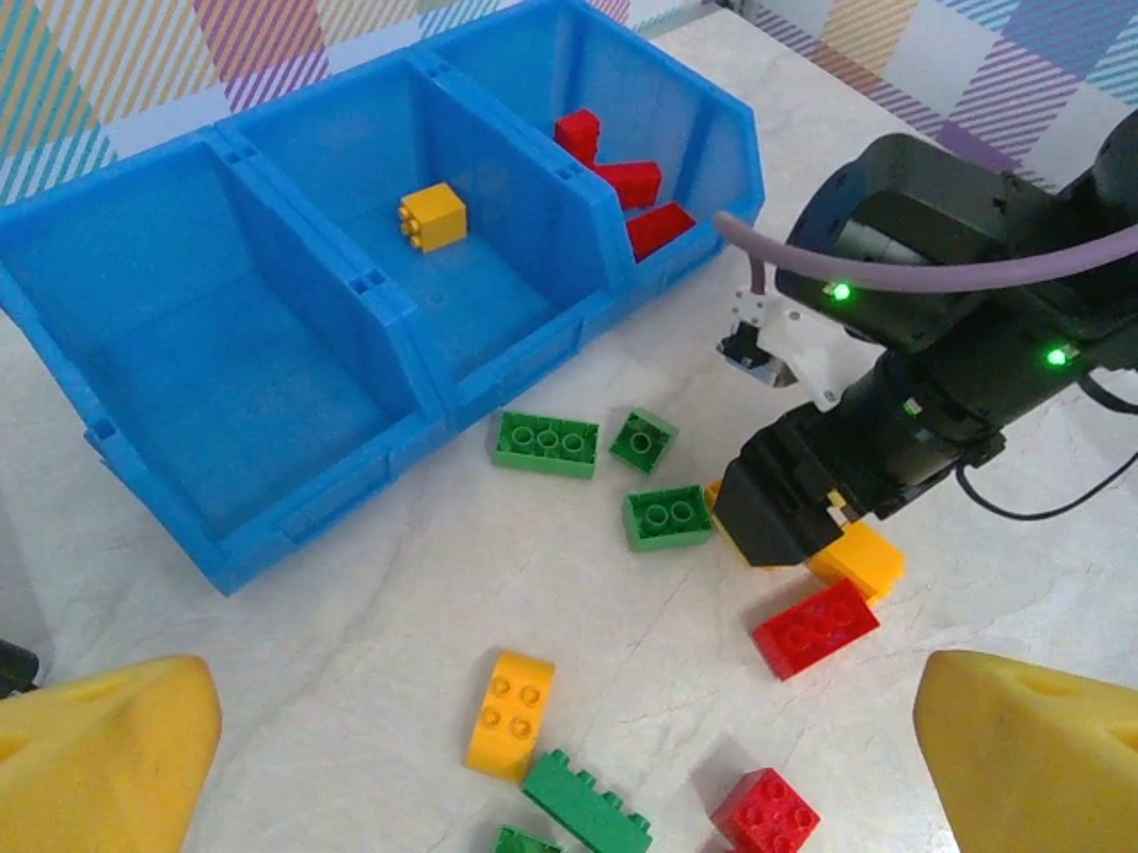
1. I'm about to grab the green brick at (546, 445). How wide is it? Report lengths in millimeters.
35 mm
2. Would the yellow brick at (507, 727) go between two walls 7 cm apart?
yes
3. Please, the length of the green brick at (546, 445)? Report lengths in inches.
2.5 in
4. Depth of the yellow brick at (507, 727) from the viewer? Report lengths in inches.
14.0 in
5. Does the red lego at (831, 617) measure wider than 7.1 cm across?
no
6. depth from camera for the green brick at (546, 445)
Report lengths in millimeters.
452 mm
